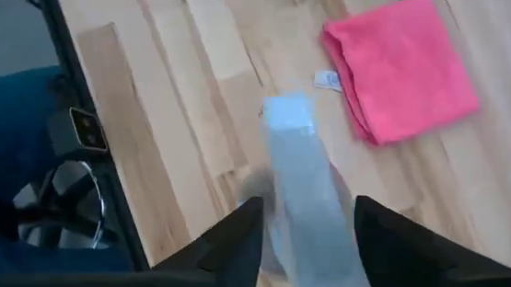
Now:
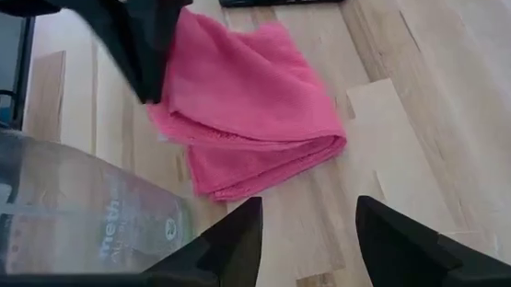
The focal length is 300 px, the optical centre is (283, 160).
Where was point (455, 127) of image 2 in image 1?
[491, 95]
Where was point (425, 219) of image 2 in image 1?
[475, 163]
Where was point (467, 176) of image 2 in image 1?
[499, 131]
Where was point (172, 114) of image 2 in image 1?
moved
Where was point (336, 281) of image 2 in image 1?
[422, 211]
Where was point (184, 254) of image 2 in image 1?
on the gripper
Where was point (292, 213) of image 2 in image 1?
[385, 168]
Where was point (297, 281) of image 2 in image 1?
hidden
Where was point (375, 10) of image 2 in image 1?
out of view
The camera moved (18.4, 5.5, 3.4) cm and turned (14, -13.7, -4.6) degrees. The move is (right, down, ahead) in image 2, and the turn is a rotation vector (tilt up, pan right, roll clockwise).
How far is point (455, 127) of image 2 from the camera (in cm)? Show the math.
Match in image 1: (491, 95)
Lens distortion: small
With the camera's turn undone = (491, 95) rotated by (-14, 13.7, 4.6) degrees = (618, 187)
Parallax in x = 618 − 455 = 163 px
Pixels from centre = 618 − 283 = 335 px
Depth = (focal length × move right − pixels from centre × move ahead) ÷ parallax = (300 × 18.4 − 335 × 3.4) ÷ 163 = (5520 − 1139) ÷ 163 = 4381 ÷ 163 = 26.9 cm
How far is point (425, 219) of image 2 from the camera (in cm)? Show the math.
Match in image 1: (475, 163)
Lens distortion: small
With the camera's turn undone = (475, 163) rotated by (-14, 13.7, 4.6) degrees = (606, 271)
Parallax in x = 606 − 425 = 181 px
Pixels from centre = 606 − 283 = 323 px
Depth = (focal length × move right − pixels from centre × move ahead) ÷ parallax = (300 × 18.4 − 323 × 3.4) ÷ 181 = (5520 − 1098.2) ÷ 181 = 4421.8 ÷ 181 = 24.4 cm
